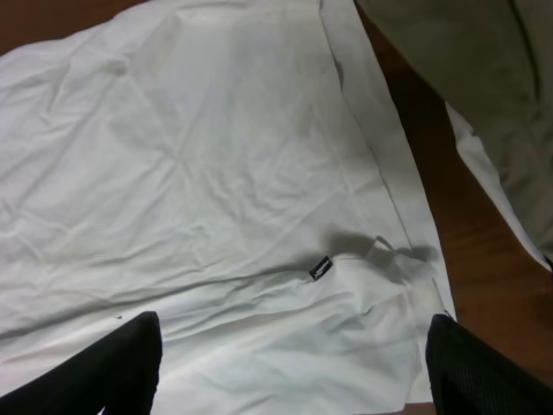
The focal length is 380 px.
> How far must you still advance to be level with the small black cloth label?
15 cm.
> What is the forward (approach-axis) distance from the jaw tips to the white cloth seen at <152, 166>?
That'd be 22 cm.
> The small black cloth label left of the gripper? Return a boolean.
false
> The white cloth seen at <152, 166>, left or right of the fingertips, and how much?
Should be 12 cm left.
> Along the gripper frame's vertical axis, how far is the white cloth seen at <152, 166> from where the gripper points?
Shift 3 cm down.
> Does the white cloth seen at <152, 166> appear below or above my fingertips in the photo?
In the photo, the white cloth seen at <152, 166> is above the fingertips.
